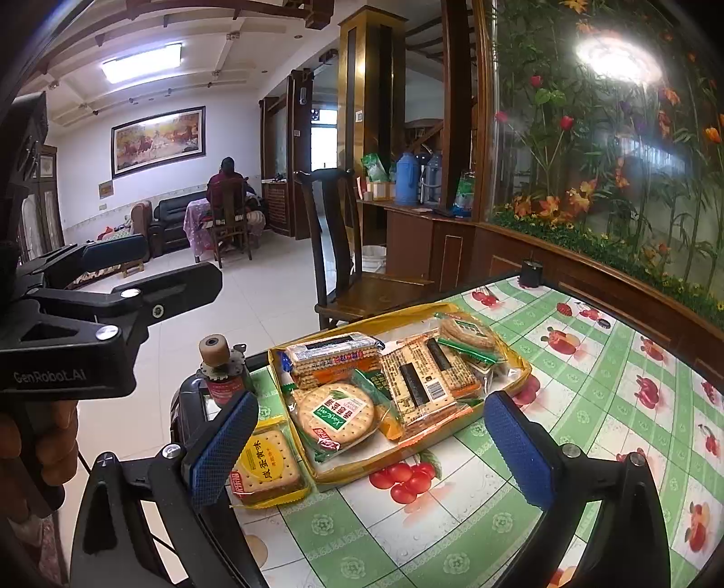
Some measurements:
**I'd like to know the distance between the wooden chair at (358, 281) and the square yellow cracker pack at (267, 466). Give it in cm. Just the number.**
109.9

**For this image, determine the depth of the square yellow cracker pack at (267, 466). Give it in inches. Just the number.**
8.3

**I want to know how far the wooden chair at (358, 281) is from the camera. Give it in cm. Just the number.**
127.3

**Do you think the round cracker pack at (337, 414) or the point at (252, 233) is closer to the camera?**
round cracker pack at (337, 414)

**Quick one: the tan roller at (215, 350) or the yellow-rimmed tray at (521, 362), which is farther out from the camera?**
yellow-rimmed tray

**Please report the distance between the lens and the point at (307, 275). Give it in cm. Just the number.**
260.4

